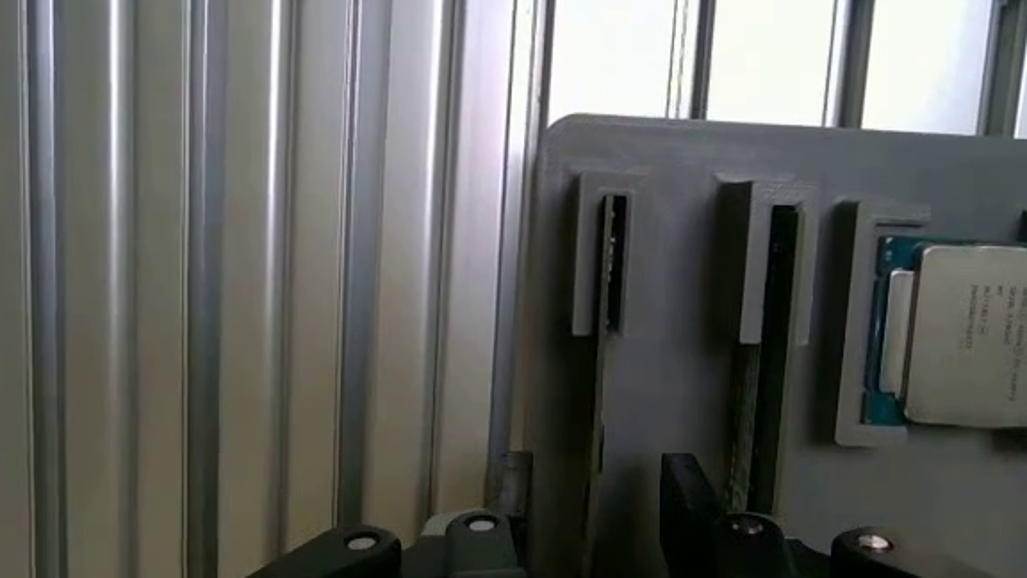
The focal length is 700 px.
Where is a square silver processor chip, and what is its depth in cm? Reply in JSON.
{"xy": [995, 307], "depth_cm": 15.9}
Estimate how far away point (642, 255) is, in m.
0.171
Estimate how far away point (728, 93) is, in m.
0.175
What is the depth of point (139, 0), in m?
0.173
